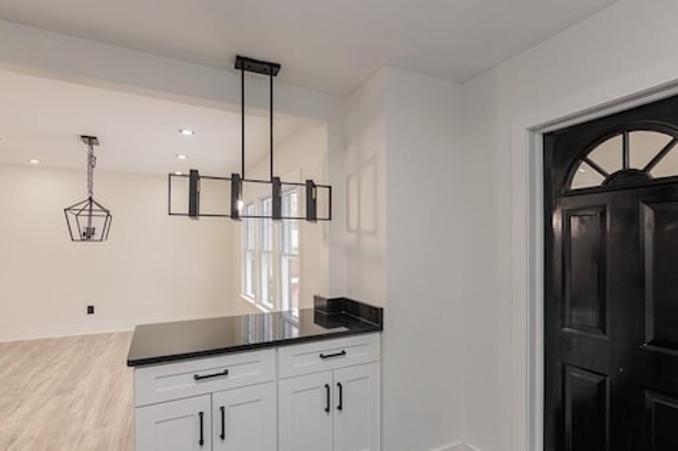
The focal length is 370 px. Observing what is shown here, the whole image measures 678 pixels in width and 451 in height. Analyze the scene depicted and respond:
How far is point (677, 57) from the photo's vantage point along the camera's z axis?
4.87 ft

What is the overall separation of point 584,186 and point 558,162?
8.4 inches

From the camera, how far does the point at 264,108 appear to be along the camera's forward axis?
262 centimetres

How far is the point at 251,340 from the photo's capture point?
2032mm

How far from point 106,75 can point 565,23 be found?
8.11 ft

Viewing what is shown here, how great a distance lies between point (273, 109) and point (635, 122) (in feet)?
6.85

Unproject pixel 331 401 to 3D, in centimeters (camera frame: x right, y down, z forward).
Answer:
(-4, 104, 215)

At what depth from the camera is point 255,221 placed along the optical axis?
5888 millimetres

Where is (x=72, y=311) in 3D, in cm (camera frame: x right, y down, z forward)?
(-427, 141, 620)

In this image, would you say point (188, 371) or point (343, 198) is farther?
point (343, 198)

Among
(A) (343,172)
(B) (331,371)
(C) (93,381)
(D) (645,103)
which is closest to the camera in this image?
(D) (645,103)

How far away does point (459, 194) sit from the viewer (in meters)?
2.57

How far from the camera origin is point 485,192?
94.4 inches

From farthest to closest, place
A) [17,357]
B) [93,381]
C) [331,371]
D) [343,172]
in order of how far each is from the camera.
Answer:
1. [17,357]
2. [93,381]
3. [343,172]
4. [331,371]

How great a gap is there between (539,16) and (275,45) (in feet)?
4.54

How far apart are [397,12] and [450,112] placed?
0.90 m

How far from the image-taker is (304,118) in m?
2.77

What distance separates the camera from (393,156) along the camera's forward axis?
7.78 feet

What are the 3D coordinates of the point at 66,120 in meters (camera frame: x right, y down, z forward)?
(-2.56, -0.97, 3.76)

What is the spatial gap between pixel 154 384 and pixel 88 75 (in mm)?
1693

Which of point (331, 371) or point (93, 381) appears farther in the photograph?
point (93, 381)

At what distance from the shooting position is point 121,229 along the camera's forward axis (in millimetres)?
6541

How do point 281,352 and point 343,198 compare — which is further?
point 343,198
